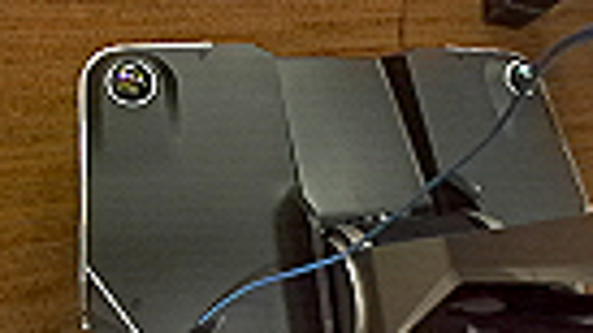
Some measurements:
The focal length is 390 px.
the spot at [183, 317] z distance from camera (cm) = 37.2
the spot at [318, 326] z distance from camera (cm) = 38.9
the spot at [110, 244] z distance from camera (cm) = 37.8
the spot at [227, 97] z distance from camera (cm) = 45.9
